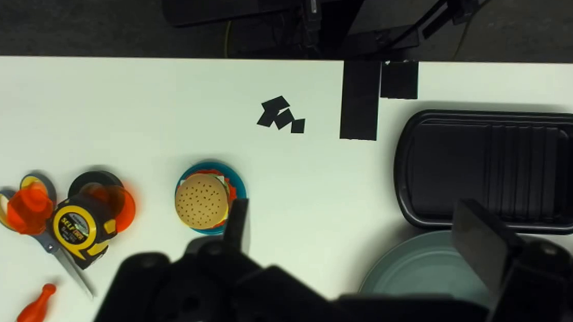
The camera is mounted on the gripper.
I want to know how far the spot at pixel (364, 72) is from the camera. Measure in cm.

52.8cm.

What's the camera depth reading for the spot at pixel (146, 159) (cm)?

54.0cm.

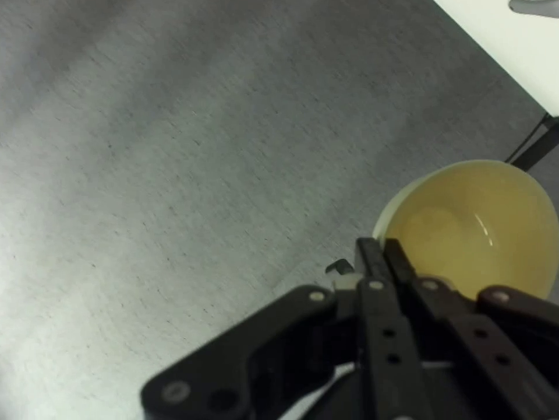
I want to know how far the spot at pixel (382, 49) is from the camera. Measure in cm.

102.6cm.

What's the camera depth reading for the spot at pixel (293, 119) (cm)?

107.1cm.

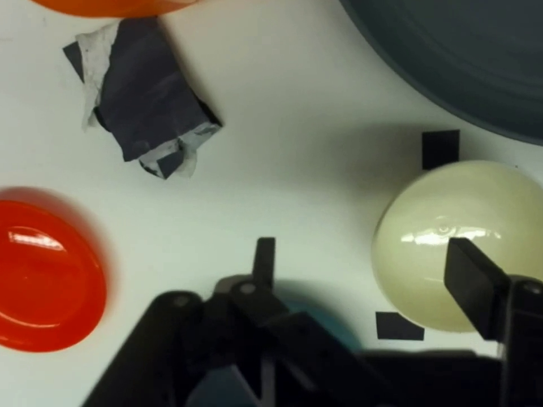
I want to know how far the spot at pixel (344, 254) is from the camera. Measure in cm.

22.8cm.

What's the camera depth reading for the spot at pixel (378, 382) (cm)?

7.5cm.

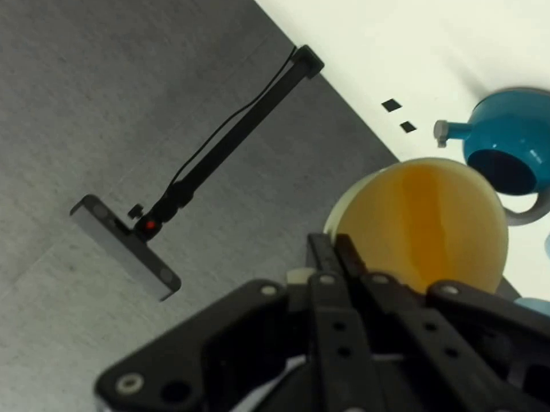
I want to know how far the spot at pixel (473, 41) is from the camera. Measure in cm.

45.0cm.

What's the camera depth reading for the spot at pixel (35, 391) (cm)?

82.7cm.

